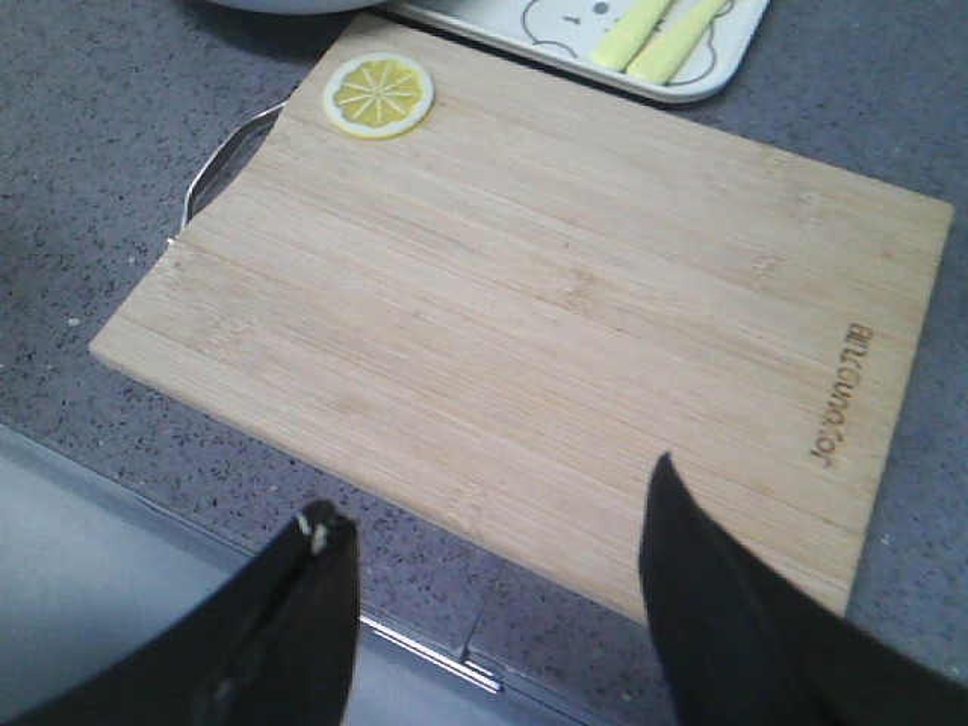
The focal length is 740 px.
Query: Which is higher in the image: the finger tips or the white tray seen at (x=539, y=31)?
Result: the white tray seen at (x=539, y=31)
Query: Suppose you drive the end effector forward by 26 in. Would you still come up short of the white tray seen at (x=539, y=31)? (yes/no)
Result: no
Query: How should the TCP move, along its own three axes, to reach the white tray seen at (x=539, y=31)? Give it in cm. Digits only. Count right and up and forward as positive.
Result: (2.9, 8.9, 37.7)
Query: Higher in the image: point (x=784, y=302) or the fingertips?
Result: point (x=784, y=302)
